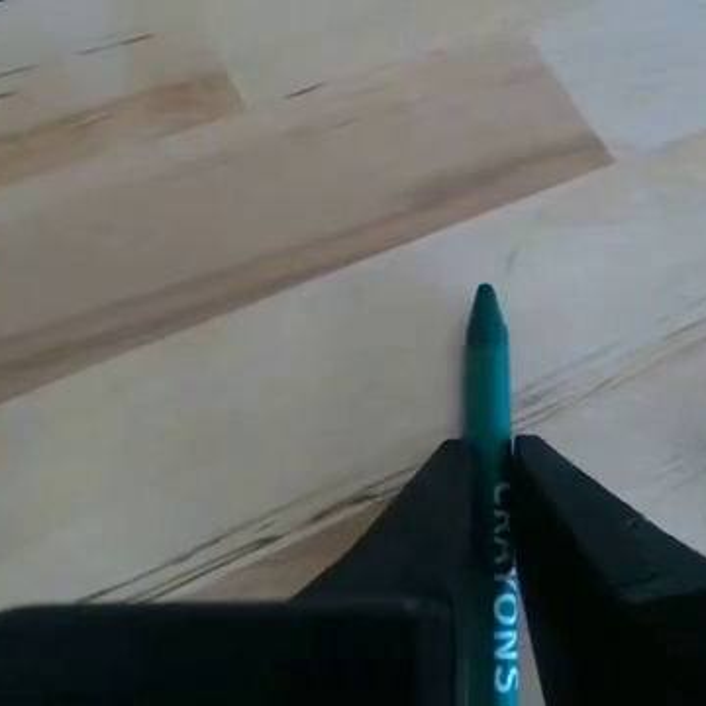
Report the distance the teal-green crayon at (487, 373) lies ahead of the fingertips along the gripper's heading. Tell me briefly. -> Still 0.012 m.
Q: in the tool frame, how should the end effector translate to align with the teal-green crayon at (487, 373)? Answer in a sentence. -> I'd say 0.001 m right and 0.012 m up.
